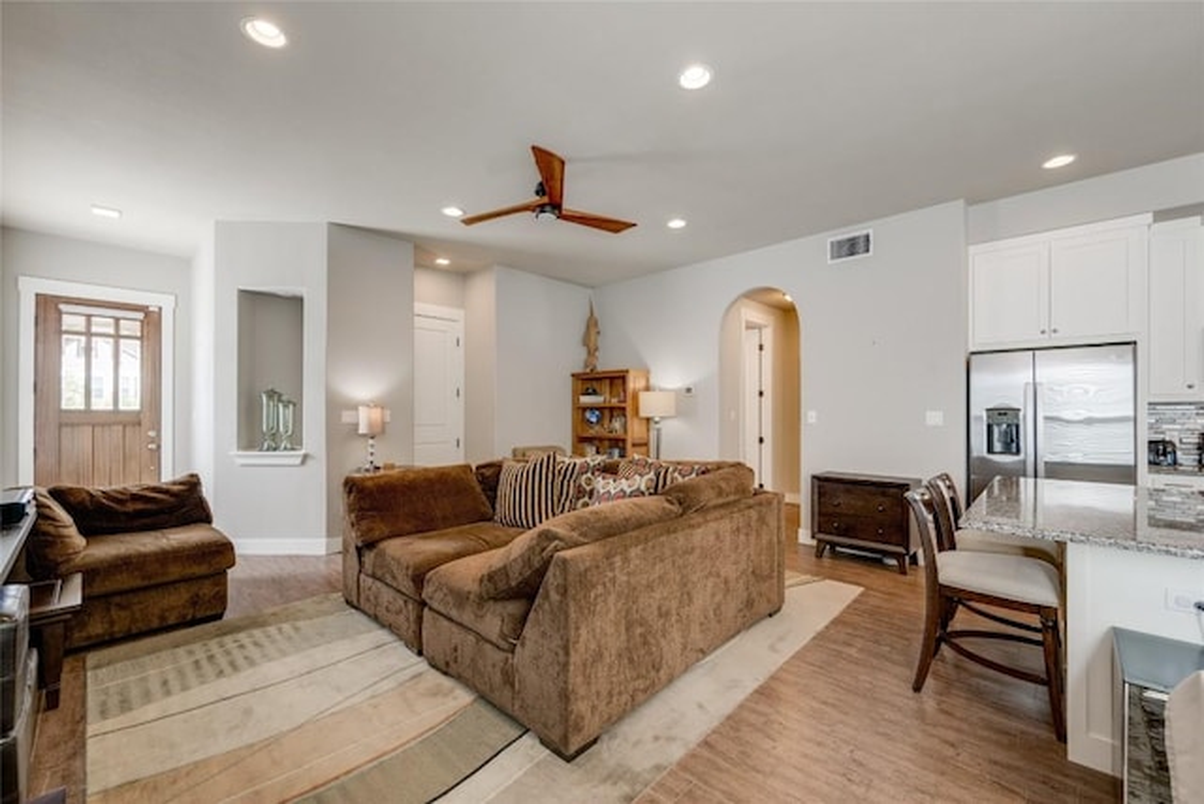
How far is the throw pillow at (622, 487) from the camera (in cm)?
283.8
